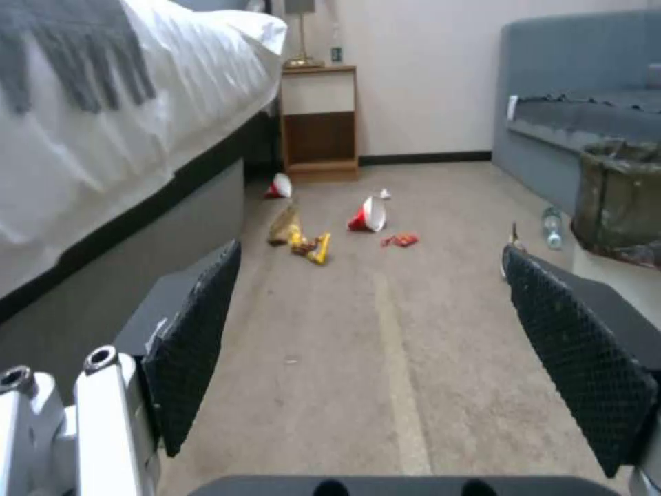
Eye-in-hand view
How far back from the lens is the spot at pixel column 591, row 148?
69.9 cm.
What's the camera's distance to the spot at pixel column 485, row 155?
195.9 cm.
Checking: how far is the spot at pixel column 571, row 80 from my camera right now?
166.3 cm.
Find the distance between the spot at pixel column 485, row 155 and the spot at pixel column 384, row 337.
160.7 cm.
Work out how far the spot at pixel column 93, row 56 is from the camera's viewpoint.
48.0 cm.
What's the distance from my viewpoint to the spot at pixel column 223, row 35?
103.9 cm.
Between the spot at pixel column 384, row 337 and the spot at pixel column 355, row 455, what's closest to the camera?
The spot at pixel column 355, row 455.
